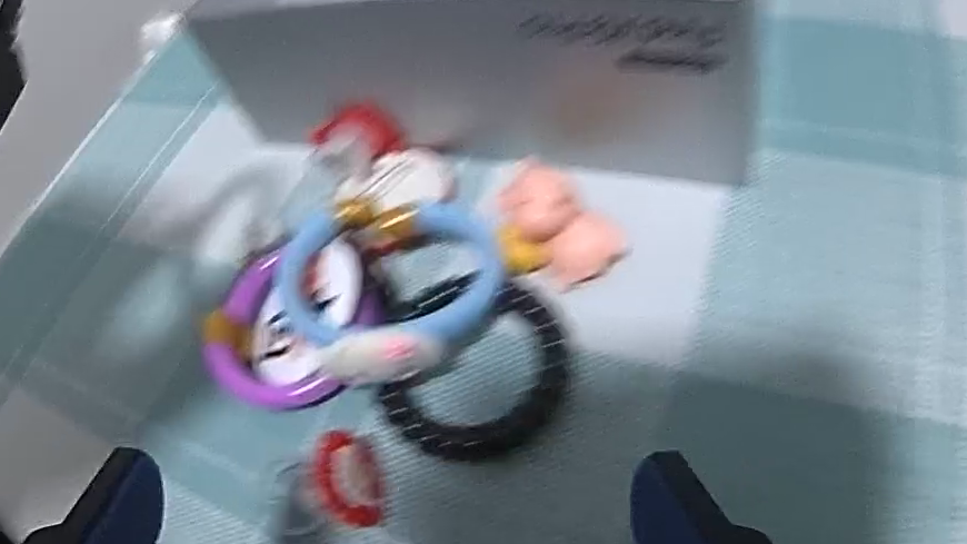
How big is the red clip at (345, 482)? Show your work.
Physical span ~ 2.2 cm
Edges: (341, 430), (350, 528)
Span in the image = sqrt((350 - 341)**2 + (528 - 430)**2) = 98 px
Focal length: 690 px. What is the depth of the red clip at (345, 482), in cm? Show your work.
Depth = focal length * physical span / span in the image = 690 * 2.2 / 98 = 15.5 cm
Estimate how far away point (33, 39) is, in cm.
91.4
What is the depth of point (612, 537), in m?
0.130
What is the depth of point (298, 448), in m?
0.171
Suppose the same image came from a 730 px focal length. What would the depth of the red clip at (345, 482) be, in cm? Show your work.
Depth = focal length * physical span / span in the image = 730 * 2.2 / 98 = 16.4 cm
